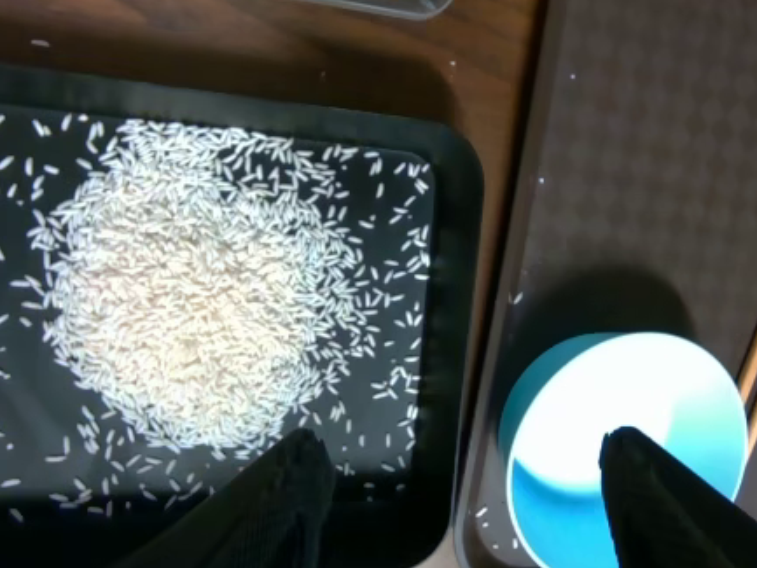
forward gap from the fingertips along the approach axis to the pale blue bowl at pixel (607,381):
16.0 centimeters
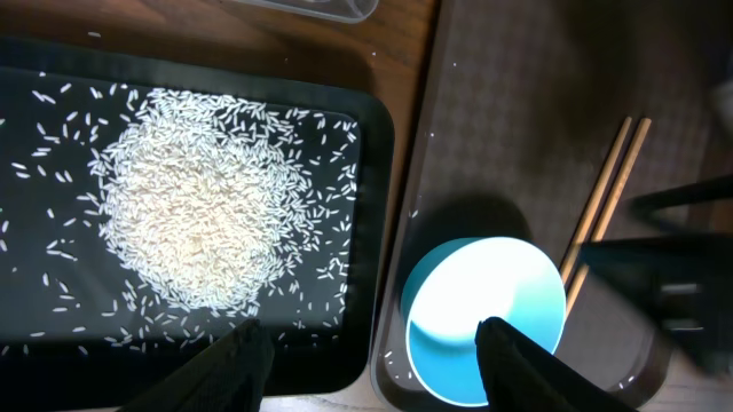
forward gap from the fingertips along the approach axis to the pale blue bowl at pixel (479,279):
16.2 centimeters
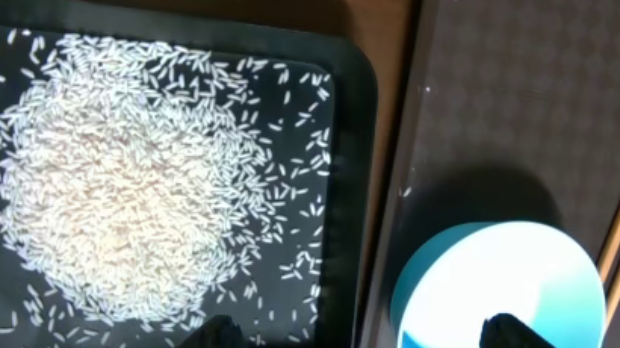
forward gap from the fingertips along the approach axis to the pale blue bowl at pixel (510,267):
16.2 centimeters
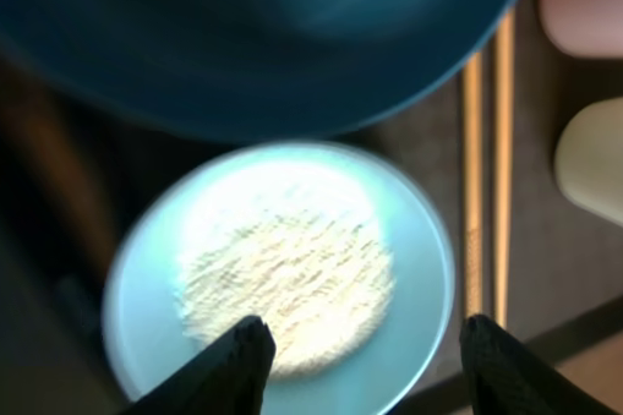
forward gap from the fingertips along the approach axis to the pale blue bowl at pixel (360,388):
5.8 centimeters
